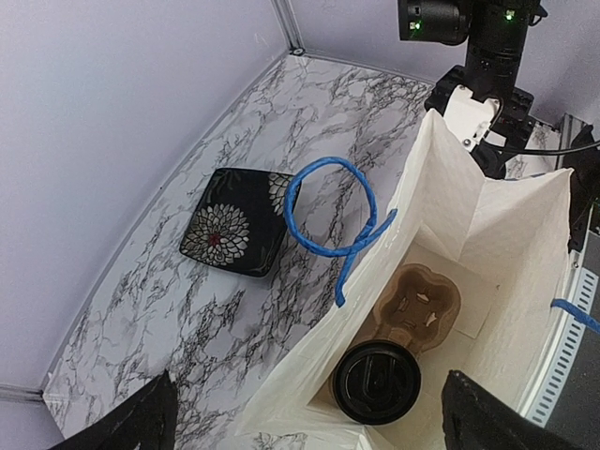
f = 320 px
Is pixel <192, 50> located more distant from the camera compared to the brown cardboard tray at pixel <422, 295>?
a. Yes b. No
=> a
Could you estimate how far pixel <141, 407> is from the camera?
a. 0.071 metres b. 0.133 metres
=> a
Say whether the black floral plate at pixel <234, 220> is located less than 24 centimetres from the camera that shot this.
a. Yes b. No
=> b
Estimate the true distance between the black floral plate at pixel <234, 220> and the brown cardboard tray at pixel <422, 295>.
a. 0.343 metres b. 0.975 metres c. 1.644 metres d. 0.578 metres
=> a
